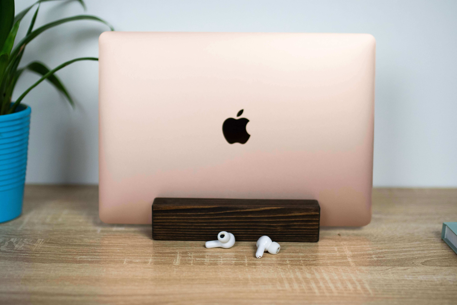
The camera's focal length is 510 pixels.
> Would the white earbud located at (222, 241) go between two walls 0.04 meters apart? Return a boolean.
true
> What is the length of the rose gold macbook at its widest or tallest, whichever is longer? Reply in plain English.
close to 0.290 meters
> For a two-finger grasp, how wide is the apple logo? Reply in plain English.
I'd say 0.033 meters.
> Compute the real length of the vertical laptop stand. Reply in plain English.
Estimated 0.176 meters.
